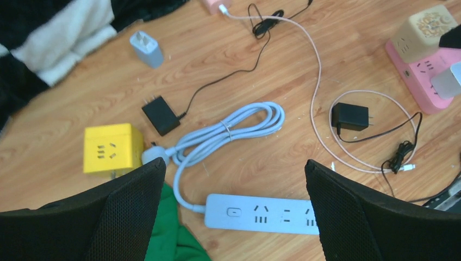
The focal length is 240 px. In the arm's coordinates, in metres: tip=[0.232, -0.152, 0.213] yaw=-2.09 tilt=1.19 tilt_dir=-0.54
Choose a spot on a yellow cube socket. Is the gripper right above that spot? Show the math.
Yellow cube socket: pixel (114, 141)
Spot straight below the gripper: (224, 189)
Gap right in the picture ~ -0.143 m
Gap up in the picture ~ 0.048 m
Picture right, in the arm's axes = (cos(yaw), sin(yaw)) = (cos(-2.09), sin(-2.09)) = (-0.496, -0.868)
Picture up, in the arm's axes = (-sin(yaw), cos(yaw)) = (0.868, -0.496)
Move = gap right * picture right + gap up * picture up = -0.143 * (-0.496, -0.868) + 0.048 * (0.868, -0.496) = (0.113, 0.100) m
New position = tip + move = (0.232, -0.152) + (0.113, 0.100) = (0.345, -0.052) m
Length of the move = sqrt(0.113**2 + 0.100**2) = 0.151 m
Lined up (within 0.02 m)? 0.151 >= 0.02, so no
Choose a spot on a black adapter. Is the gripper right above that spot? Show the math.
Black adapter: pixel (162, 117)
Spot straight below the gripper: (224, 189)
Gap right in the picture ~ -0.095 m
Gap up in the picture ~ 0.096 m
Picture right, in the arm's axes = (cos(yaw), sin(yaw)) = (cos(-2.09), sin(-2.09)) = (-0.496, -0.868)
Picture up, in the arm's axes = (-sin(yaw), cos(yaw)) = (0.868, -0.496)
Move = gap right * picture right + gap up * picture up = -0.095 * (-0.496, -0.868) + 0.096 * (0.868, -0.496) = (0.130, 0.035) m
New position = tip + move = (0.232, -0.152) + (0.130, 0.035) = (0.362, -0.117) m
Length of the move = sqrt(0.130**2 + 0.035**2) = 0.135 m
Lined up (within 0.02 m)? 0.135 >= 0.02, so no
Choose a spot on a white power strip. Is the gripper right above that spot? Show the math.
White power strip: pixel (234, 212)
Spot straight below the gripper: (224, 189)
Gap right in the picture ~ 0.013 m
Gap up in the picture ~ -0.032 m
Picture right, in the arm's axes = (cos(yaw), sin(yaw)) = (cos(-2.09), sin(-2.09)) = (-0.496, -0.868)
Picture up, in the arm's axes = (-sin(yaw), cos(yaw)) = (0.868, -0.496)
Move = gap right * picture right + gap up * picture up = 0.013 * (-0.496, -0.868) + (-0.032) * (0.868, -0.496) = (-0.034, 0.005) m
New position = tip + move = (0.232, -0.152) + (-0.034, 0.005) = (0.198, -0.147) m
Length of the move = sqrt((-0.034)**2 + 0.005**2) = 0.034 m
Lined up (within 0.02 m)? 0.034 >= 0.02, so no
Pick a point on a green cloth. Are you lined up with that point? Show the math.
Green cloth: pixel (173, 244)
Spot straight below the gripper: (224, 189)
Gap right in the picture ~ -0.062 m
Gap up in the picture ~ -0.072 m
Picture right, in the arm's axes = (cos(yaw), sin(yaw)) = (cos(-2.09), sin(-2.09)) = (-0.496, -0.868)
Picture up, in the arm's axes = (-sin(yaw), cos(yaw)) = (0.868, -0.496)
Move = gap right * picture right + gap up * picture up = -0.062 * (-0.496, -0.868) + (-0.072) * (0.868, -0.496) = (-0.032, 0.090) m
New position = tip + move = (0.232, -0.152) + (-0.032, 0.090) = (0.200, -0.062) m
Length of the move = sqrt((-0.032)**2 + 0.090**2) = 0.096 m
Lined up (within 0.02 m)? 0.096 >= 0.02, so no
